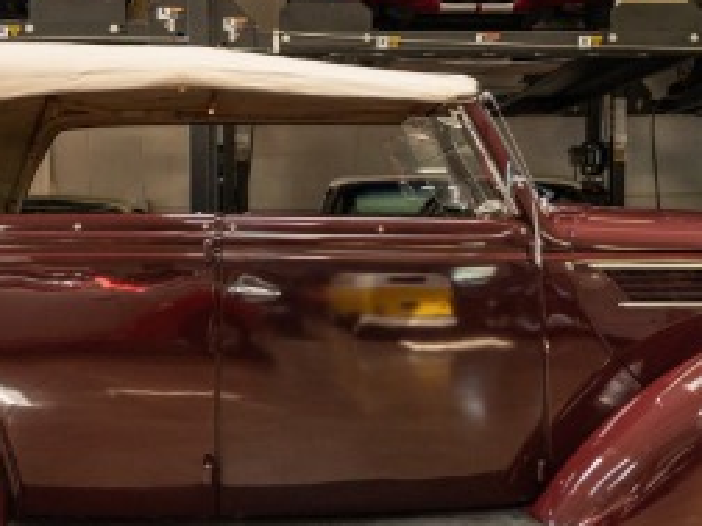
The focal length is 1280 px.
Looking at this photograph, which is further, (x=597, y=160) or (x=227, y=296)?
(x=597, y=160)

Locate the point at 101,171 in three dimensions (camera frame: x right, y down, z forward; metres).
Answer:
(-1.88, -0.69, 9.59)

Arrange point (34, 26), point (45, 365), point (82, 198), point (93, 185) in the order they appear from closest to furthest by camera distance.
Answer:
point (45, 365), point (34, 26), point (82, 198), point (93, 185)

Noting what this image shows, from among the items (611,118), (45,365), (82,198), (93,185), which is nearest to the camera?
(45,365)

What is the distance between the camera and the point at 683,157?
10177 mm

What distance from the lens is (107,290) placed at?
10.8 feet

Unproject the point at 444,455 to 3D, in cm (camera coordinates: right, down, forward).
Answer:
(24, 51, 336)

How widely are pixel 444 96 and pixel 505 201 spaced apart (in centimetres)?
33

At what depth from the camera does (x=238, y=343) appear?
10.8ft

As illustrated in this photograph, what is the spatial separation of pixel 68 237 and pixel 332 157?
6534 mm

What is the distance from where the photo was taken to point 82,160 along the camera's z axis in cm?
947

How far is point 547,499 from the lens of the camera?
10.8ft

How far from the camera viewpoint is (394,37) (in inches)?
217

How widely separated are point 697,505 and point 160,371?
139cm

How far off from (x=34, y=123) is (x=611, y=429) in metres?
2.03

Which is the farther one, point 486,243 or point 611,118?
point 611,118

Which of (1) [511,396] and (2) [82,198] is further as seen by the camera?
(2) [82,198]

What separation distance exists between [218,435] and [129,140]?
6582mm

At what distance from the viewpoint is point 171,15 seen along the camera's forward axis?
5.42 m

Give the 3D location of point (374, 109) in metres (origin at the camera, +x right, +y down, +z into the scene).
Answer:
(0.07, -0.45, 3.76)

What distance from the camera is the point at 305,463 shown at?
3327 mm

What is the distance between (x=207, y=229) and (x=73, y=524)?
0.85 m

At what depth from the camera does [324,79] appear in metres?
3.41
